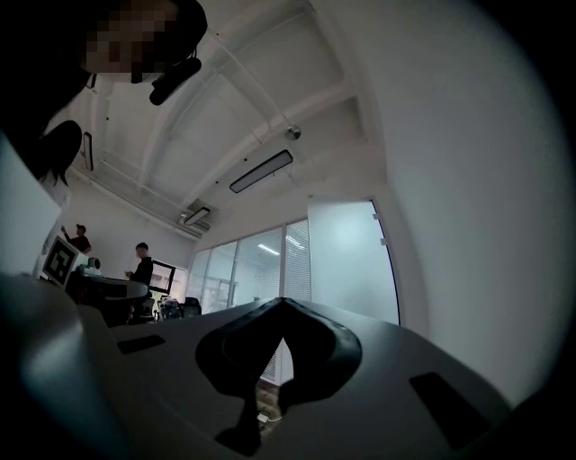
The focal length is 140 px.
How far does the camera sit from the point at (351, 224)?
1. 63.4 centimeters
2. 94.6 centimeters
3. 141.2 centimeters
3
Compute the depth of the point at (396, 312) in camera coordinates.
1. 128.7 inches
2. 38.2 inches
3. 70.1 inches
2
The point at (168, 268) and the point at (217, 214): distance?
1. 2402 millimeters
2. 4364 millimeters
1
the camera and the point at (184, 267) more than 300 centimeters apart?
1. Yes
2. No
1
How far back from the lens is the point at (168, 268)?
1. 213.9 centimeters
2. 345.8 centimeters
2
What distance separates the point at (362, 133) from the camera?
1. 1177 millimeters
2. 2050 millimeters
2
